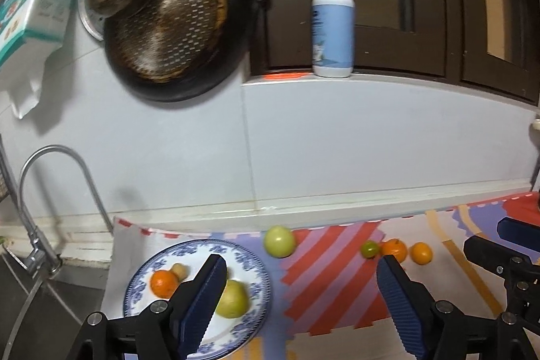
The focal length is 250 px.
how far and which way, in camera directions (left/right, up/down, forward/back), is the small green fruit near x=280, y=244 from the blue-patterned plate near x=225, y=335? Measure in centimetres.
5.8 cm to the right, 9.1 cm up, 10.9 cm forward
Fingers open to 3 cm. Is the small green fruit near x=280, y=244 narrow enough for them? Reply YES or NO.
NO
